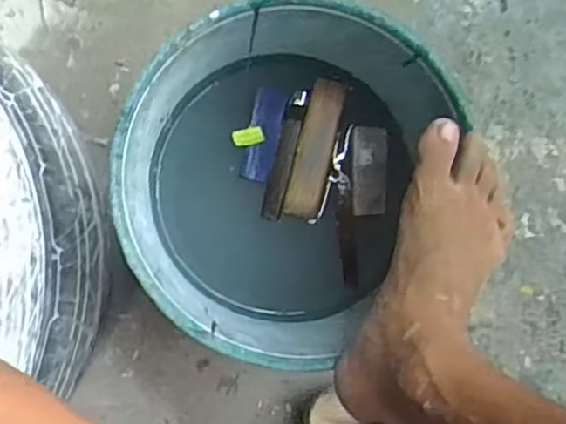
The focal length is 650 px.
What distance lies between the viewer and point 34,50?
2.736ft

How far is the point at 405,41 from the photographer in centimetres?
54.1

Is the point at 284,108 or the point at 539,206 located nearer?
the point at 284,108

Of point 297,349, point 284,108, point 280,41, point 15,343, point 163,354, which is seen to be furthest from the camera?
point 163,354

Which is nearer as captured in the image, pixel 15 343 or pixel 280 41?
pixel 15 343

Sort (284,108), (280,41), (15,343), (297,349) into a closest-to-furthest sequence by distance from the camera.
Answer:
(15,343) → (297,349) → (280,41) → (284,108)

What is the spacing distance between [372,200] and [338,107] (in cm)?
10.8

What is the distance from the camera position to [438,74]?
550 millimetres

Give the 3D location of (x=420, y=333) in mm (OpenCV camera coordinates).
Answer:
(97, 86, 452)

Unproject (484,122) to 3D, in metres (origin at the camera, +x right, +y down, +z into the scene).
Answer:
(0.270, -0.120, 0.864)

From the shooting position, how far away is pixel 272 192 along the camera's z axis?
69.9 cm

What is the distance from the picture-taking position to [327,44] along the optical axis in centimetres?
62.8

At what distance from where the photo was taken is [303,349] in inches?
21.93

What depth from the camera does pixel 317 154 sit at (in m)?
0.701

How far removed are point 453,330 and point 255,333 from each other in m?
0.204

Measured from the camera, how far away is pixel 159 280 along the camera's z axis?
1.746 ft

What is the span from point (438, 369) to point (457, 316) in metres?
0.050

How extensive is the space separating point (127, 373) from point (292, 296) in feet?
0.827

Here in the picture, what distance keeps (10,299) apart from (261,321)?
0.255 m

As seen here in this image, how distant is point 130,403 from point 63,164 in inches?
13.90

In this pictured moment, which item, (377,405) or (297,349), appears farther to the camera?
(297,349)

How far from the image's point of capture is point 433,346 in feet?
1.448

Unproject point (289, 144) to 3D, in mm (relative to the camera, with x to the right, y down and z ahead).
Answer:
(8, -72, 698)
